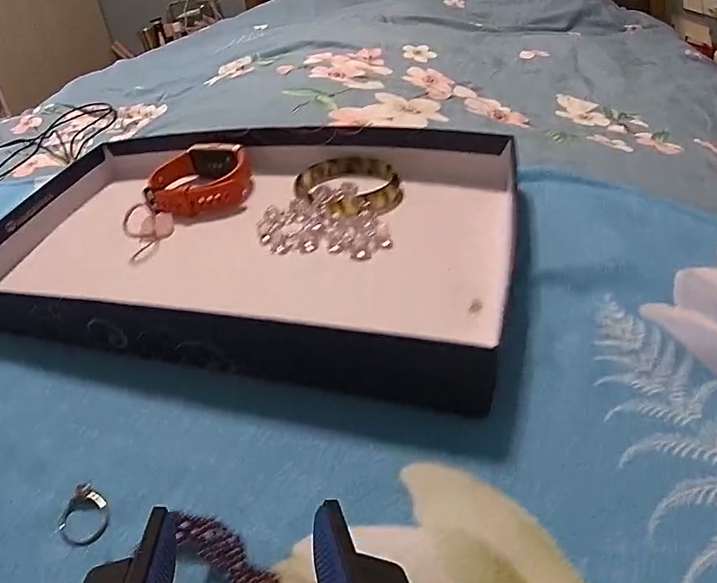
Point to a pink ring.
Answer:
(144, 221)

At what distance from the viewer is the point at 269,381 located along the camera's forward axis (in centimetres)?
19.3

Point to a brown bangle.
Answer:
(348,182)

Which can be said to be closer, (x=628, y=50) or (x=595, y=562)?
(x=595, y=562)

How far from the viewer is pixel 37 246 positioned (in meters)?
0.310

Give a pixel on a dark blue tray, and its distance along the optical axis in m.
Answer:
[240, 347], 0.186 m

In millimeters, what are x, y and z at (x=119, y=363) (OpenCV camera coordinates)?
(-101, 29, 208)

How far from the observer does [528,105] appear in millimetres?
725

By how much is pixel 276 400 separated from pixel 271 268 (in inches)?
3.34

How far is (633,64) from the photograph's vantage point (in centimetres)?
97.8

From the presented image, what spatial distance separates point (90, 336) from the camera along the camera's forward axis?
0.686ft

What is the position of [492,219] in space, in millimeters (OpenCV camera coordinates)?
(72, -40, 277)

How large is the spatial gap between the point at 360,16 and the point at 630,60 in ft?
2.066

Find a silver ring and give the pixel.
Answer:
(86, 515)

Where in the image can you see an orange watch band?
(202, 180)

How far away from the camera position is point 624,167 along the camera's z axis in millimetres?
516

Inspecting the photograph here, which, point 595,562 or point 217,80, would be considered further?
point 217,80

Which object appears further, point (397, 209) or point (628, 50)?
point (628, 50)

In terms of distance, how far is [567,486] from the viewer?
0.150m

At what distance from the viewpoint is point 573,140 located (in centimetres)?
57.2

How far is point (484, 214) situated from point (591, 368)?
116 mm

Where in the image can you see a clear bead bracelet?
[322, 234]

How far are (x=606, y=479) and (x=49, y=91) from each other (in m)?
2.850
